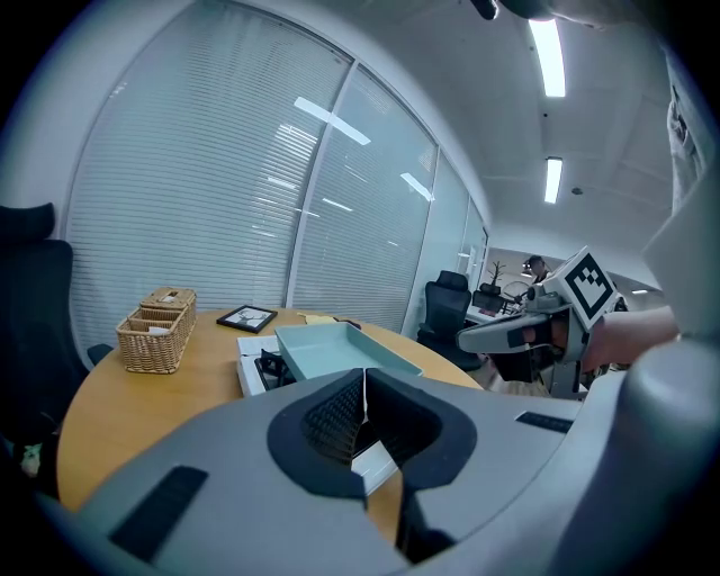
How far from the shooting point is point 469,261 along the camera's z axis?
2530 mm

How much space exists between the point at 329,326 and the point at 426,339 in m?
1.356

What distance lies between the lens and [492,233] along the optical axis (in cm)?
311.9

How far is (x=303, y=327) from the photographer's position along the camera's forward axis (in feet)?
0.961

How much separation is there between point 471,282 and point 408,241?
2420 mm

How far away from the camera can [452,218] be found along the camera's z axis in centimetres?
175.1

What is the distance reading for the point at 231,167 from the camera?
486 mm

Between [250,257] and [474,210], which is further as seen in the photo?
[474,210]

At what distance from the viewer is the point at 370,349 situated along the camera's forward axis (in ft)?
1.005

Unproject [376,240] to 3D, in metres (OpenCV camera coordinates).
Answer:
(0.095, -0.304, 1.081)

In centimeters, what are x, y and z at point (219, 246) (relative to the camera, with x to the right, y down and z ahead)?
(-56.5, -15.9, 55.3)

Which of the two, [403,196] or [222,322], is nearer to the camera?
[222,322]

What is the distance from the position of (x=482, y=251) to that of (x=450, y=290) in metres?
2.255

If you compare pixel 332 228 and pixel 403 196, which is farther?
pixel 403 196

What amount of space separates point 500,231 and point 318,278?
4.015 metres

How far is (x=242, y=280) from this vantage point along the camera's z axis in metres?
0.646

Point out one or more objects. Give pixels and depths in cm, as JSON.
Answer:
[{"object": "pan", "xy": [338, 353], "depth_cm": 30.0}]

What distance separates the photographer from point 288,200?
684 mm
